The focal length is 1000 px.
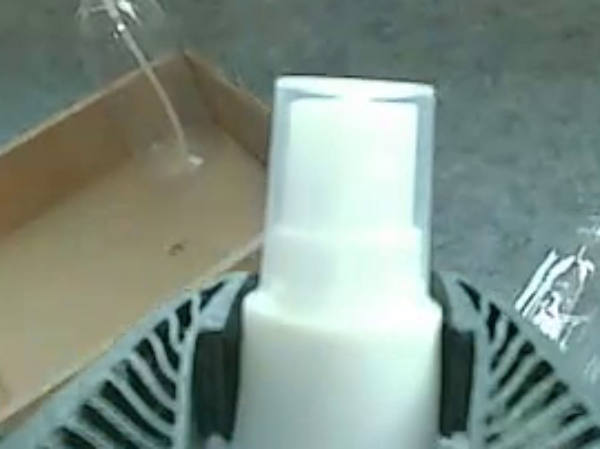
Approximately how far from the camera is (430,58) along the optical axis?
19.58 inches

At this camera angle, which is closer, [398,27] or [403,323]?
[403,323]

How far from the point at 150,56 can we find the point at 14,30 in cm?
23.3

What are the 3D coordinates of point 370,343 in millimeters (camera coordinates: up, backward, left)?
(-13, -116, -8)

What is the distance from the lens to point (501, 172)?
43.0cm

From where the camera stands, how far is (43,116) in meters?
0.563

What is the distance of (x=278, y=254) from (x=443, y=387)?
0.082 feet

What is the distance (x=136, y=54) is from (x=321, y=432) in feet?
1.134

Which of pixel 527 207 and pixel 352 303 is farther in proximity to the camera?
pixel 527 207

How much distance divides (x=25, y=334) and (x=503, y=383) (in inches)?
14.37

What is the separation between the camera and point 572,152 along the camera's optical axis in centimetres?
42.4

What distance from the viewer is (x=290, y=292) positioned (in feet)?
0.396

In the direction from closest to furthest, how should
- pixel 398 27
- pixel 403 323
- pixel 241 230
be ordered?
pixel 403 323 → pixel 241 230 → pixel 398 27

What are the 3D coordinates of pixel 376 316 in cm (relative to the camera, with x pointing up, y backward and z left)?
(-1.1, -11.7, -0.9)

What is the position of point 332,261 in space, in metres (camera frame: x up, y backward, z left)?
(-0.004, -0.119, -0.004)

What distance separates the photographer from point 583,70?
45.8 cm

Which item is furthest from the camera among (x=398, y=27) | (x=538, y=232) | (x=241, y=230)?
(x=398, y=27)

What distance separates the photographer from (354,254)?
0.119m

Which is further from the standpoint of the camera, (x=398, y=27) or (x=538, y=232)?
(x=398, y=27)

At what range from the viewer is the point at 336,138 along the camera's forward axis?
0.388 ft

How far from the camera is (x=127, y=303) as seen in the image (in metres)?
0.440
